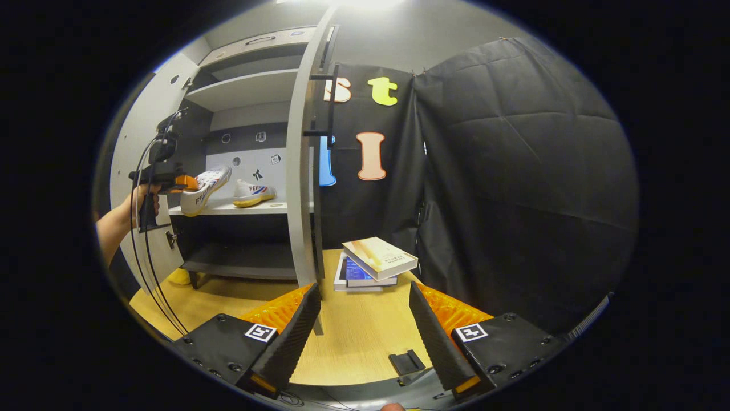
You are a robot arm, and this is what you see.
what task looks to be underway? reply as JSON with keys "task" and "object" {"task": "placing on or taking off a cabinet shelf with a gripper", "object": "white shoe"}
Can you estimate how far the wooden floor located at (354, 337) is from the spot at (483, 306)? 622mm
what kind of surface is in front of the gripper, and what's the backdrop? It's a light wood-look surface with black cloth hung behind it.
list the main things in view open cabinet, white shoes, stacked books, colored letters, black cloth, two grippers, a hand
